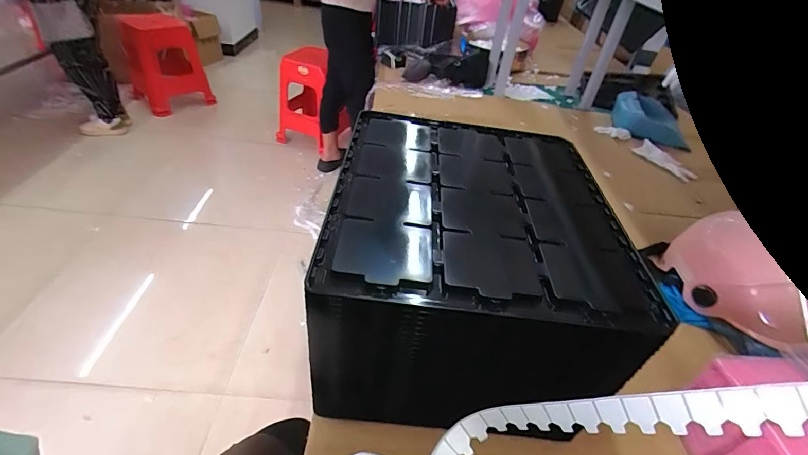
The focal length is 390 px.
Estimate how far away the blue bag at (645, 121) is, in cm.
127.7
